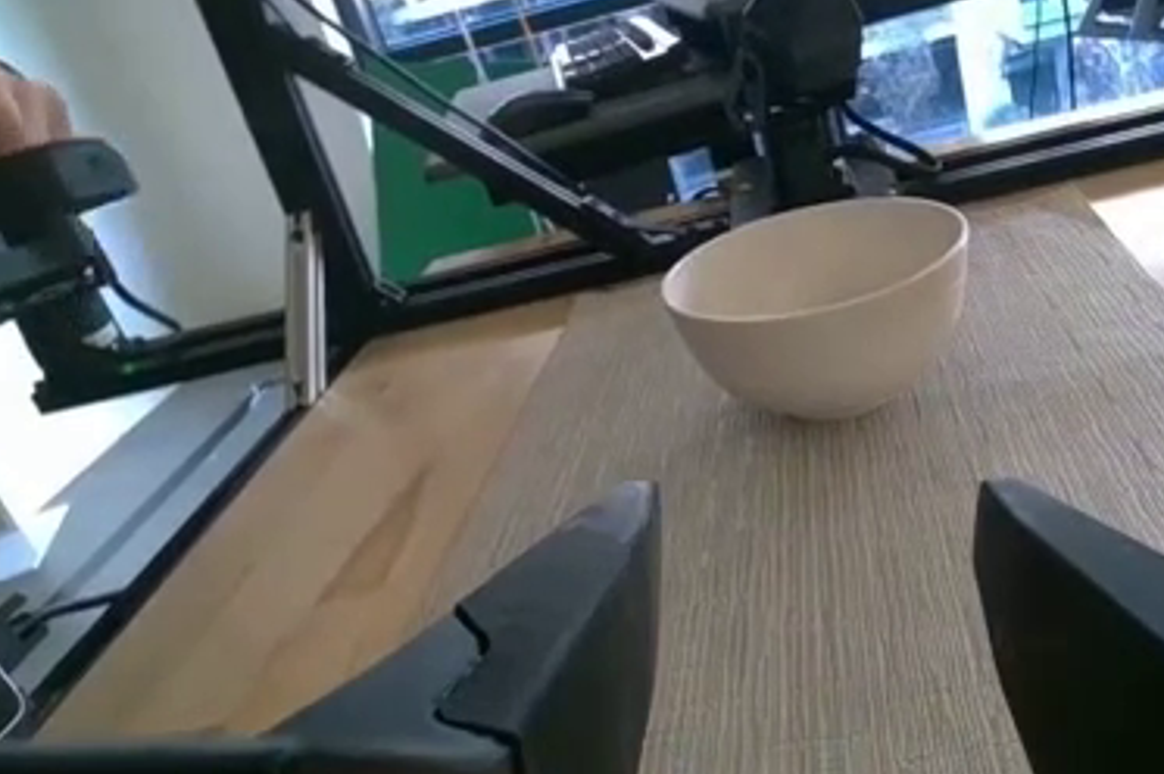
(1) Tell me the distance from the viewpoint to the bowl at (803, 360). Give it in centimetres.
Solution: 44.4 centimetres.
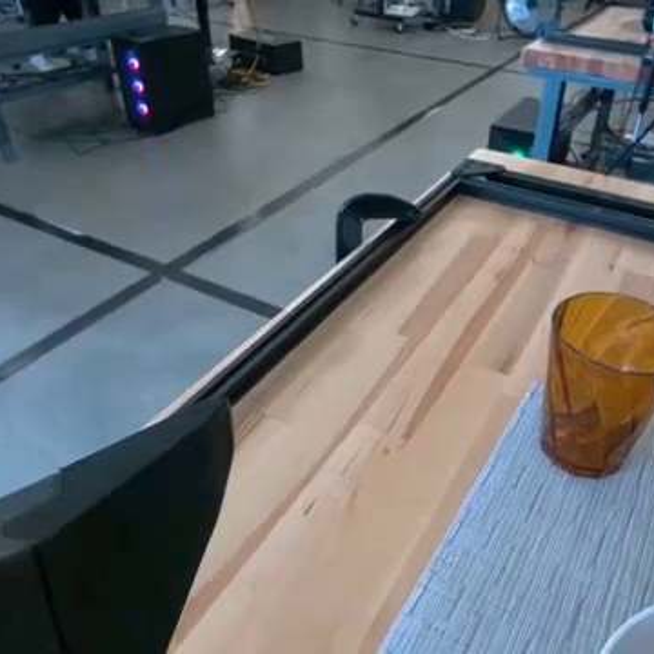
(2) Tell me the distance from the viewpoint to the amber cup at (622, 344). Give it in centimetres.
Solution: 44.2 centimetres.
